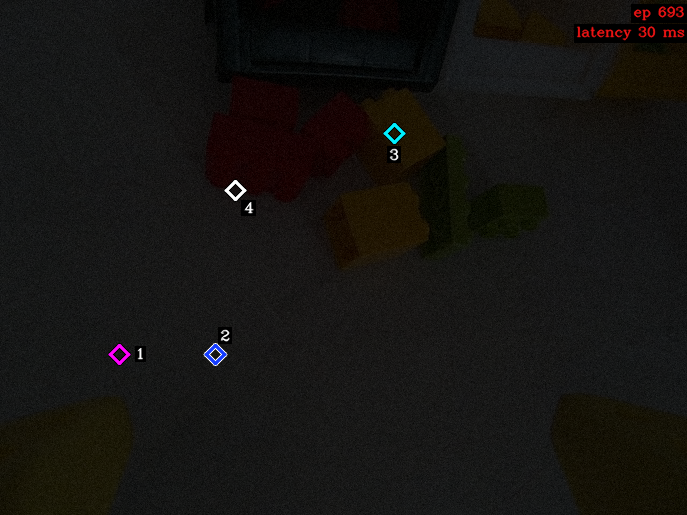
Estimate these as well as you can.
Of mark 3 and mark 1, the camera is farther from mark 3.
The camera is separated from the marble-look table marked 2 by 7.6 inches.
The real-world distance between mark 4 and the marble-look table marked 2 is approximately 3.2 inches.
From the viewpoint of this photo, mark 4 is 8.5 inches away.
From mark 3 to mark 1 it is 6.6 inches.
